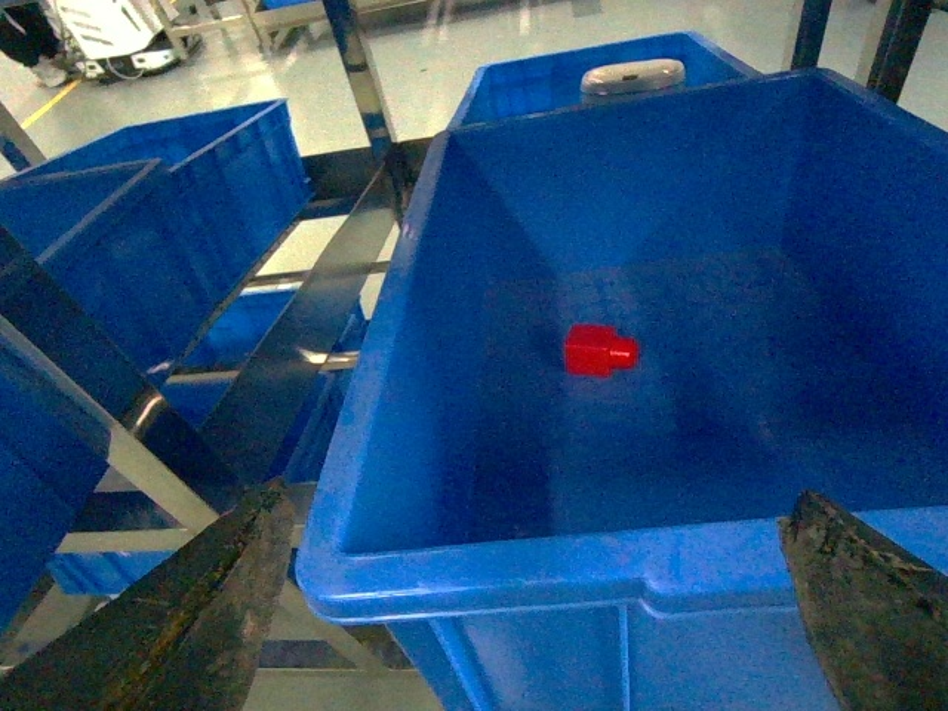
how much distance between gripper fingers and the blue crate
Give it in mm. Leave out the unit.
Answer: 91
Q: how far are the fingertips from the red block? Give it in mm. Leave out the unit.
Answer: 406
